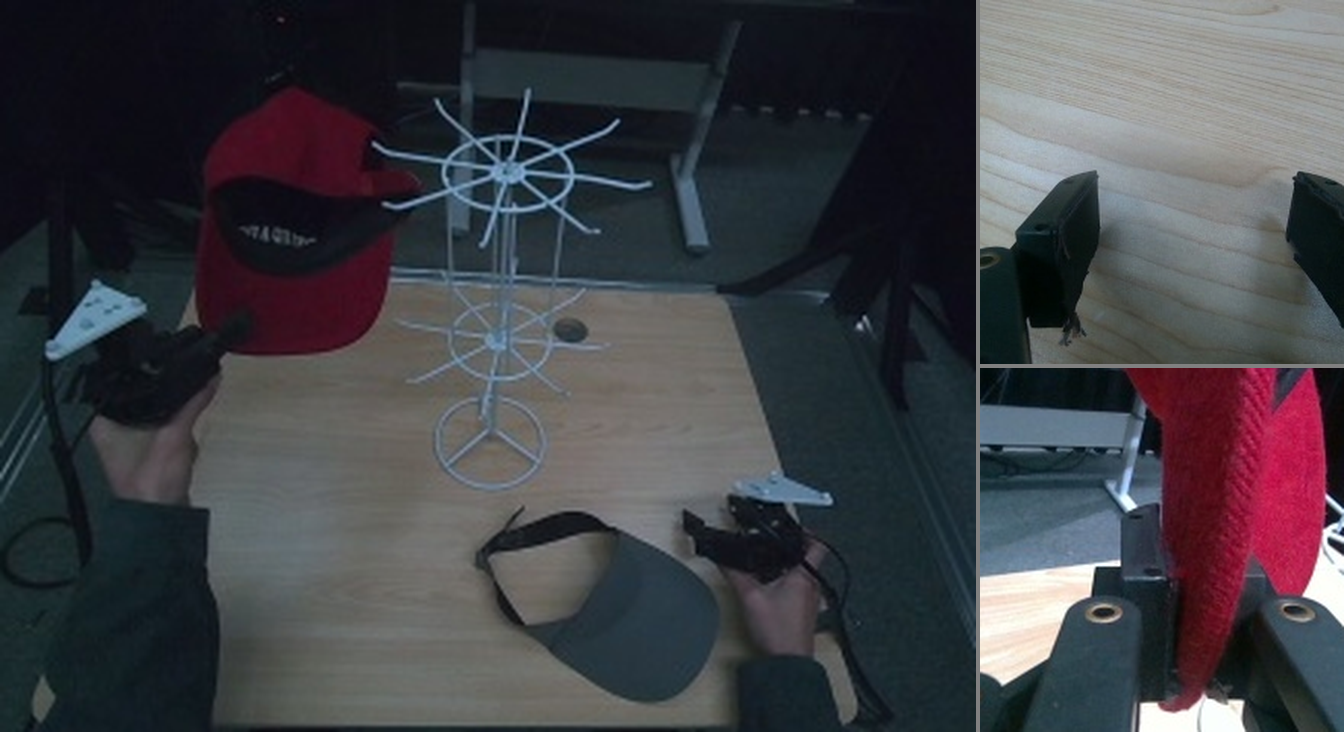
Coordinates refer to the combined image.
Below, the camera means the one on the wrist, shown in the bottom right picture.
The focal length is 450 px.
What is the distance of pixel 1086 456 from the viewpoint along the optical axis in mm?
2315

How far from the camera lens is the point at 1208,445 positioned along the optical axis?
0.072m

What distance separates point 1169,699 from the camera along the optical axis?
91 millimetres

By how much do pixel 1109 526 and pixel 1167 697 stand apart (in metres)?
1.730

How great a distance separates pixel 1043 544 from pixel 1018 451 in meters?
0.783

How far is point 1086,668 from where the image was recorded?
6.2 cm

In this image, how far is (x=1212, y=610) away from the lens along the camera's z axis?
8.0 centimetres

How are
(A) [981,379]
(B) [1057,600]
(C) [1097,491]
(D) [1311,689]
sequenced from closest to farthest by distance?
(D) [1311,689] → (B) [1057,600] → (A) [981,379] → (C) [1097,491]

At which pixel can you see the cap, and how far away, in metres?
[1231, 485], 0.071 metres

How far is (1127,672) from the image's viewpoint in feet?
0.203

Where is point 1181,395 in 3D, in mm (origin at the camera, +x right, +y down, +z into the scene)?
(3, -26, 74)

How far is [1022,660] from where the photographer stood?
0.405 m

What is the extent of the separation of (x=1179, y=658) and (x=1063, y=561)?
1.485 meters

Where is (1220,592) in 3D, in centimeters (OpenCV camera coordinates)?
(1.0, 0.7, 7.9)

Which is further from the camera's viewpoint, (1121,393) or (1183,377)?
(1121,393)

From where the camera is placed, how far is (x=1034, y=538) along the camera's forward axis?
63.15 inches

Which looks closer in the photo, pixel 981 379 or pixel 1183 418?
pixel 1183 418

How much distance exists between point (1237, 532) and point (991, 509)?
1.753 m
